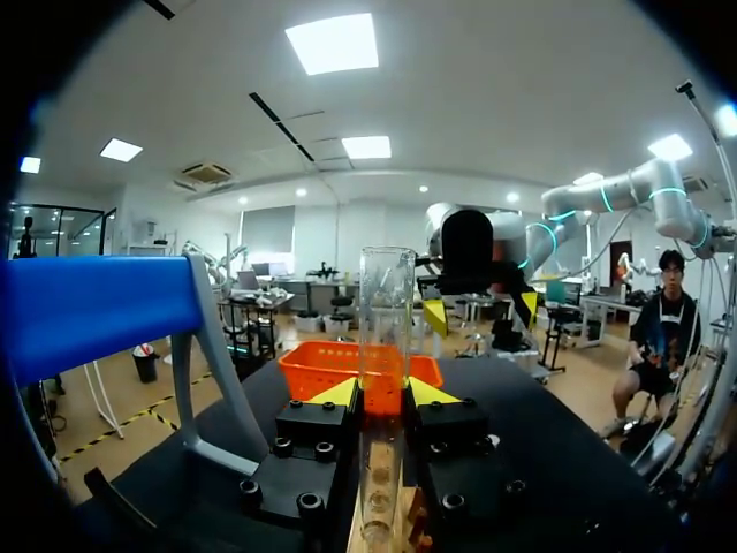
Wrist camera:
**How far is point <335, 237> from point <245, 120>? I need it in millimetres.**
Measured point to point, point <335, 237> and point <245, 120> are 3563 millimetres apart.

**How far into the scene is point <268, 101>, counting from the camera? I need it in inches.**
The camera sees point <268, 101> at a depth of 64.3 inches.

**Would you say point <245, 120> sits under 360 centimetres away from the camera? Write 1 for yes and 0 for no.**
1

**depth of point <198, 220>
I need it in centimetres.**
Point <198, 220> is at a depth of 410.9 centimetres.

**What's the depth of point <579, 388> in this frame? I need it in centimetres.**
The depth of point <579, 388> is 159.3 centimetres.

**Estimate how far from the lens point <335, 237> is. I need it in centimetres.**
Relative to the camera, point <335, 237> sits at a depth of 532.3 centimetres.

